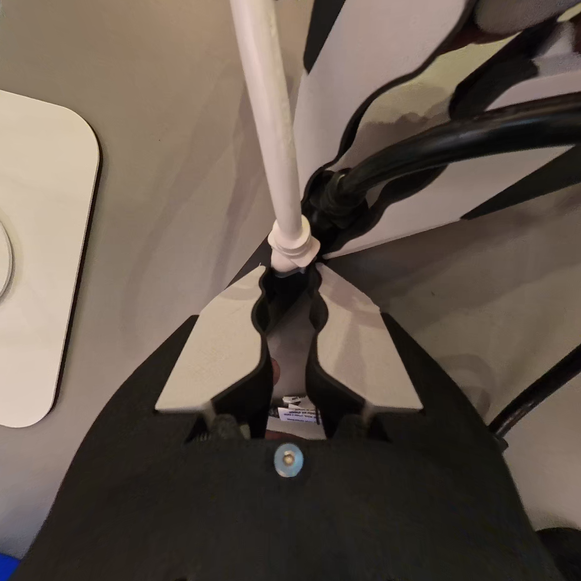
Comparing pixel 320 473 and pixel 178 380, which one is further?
pixel 178 380

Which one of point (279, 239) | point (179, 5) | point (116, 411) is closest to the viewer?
point (116, 411)

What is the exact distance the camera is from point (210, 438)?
0.192 feet

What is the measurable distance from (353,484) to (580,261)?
0.734ft

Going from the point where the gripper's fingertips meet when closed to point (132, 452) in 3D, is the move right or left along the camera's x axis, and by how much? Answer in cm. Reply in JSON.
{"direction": "left", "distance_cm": 3.5}

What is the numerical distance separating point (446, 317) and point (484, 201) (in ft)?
0.358

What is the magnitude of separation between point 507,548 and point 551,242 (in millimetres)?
200

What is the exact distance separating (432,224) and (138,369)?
113 millimetres

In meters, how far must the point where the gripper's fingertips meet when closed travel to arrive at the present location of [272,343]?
0.060

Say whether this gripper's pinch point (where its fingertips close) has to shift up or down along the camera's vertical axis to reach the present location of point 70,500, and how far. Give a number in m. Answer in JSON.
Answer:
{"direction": "down", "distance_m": 0.051}

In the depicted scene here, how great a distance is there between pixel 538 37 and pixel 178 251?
0.182 meters

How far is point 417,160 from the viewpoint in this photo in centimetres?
6.0

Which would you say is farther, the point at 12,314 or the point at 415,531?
the point at 12,314

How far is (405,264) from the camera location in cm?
16.7

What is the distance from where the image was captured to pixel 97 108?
16.2 cm

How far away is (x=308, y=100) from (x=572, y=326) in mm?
224

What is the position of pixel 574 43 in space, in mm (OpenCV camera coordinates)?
(70, -61, 60)

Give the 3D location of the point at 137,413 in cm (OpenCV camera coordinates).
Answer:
(-3.8, 3.1, 6.1)

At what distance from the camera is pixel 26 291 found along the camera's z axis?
170 millimetres

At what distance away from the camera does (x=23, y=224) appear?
0.167 metres

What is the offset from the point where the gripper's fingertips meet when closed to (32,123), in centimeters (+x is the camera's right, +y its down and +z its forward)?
(-17.1, -10.0, 1.9)

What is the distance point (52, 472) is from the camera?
0.185 metres

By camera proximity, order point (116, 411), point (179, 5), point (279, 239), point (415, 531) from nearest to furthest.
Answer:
1. point (415, 531)
2. point (116, 411)
3. point (279, 239)
4. point (179, 5)

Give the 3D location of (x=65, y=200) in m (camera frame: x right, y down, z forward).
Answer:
(-0.152, -0.061, 0.165)

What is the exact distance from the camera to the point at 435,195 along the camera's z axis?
0.085 metres

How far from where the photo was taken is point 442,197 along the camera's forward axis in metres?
0.084

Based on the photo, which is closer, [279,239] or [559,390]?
[279,239]
